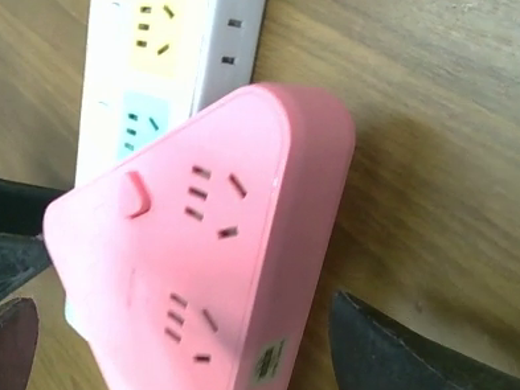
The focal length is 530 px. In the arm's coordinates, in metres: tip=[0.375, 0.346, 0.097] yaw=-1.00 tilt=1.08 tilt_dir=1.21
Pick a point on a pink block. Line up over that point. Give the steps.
Pink block: at (189, 251)
Where the gripper would land: (201, 302)
Offset right in the image ≈ -0.003 m
Offset up in the image ≈ 0.015 m
Image right, in the arm's axes = (cos(yaw), sin(yaw)) = (cos(-1.00), sin(-1.00)) = (0.540, -0.841)
Image up, in the arm's axes = (-sin(yaw), cos(yaw)) = (0.841, 0.540)
Move = offset right × image right + offset up × image up = -0.003 × (0.540, -0.841) + 0.015 × (0.841, 0.540) = (0.011, 0.011) m
Goal = tip + move = (0.375, 0.346) + (0.011, 0.011) = (0.386, 0.357) m
Length of the move = √(0.011² + 0.011²) = 0.016 m
Lined up to begin with (within 0.02 m)? 0.016 < 0.02, so yes
